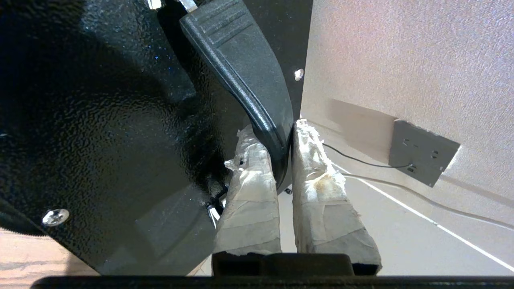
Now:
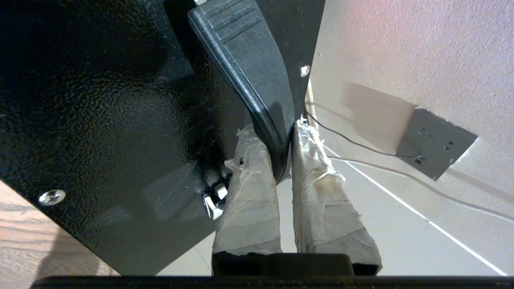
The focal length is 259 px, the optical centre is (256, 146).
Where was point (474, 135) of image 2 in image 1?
[457, 144]
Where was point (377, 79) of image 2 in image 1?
[353, 95]
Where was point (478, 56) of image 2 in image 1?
[439, 71]
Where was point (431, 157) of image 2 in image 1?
[421, 165]
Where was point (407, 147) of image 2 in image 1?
[397, 157]
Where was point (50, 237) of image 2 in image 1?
hidden
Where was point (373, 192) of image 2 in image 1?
[377, 199]
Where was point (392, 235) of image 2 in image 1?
[400, 243]
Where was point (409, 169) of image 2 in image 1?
[404, 178]
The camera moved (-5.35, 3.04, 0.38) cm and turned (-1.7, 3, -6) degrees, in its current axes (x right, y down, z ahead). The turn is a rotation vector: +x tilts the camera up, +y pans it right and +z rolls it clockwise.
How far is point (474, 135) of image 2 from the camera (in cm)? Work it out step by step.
Same point in image 1: (457, 144)
Lens distortion: too large to triangulate
Depth ≈ 36.7 cm
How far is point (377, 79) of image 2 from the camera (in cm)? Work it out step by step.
Same point in image 1: (353, 95)
Lens distortion: small
Corrected for the turn = (353, 95) rotated by (1.7, -3, 6) degrees = (343, 98)
Disparity in x = 343 - 377 = -34 px
Pixels from centre = 343 - 256 = 87 px
Depth = (focal length · move right - pixels from centre · move ahead) / disparity = (259 · (-5.35) - 87 · 0.38) / (-34) = (-1385.65 - 33.06) / (-34) = -1418.71 / (-34) = 41.7 cm
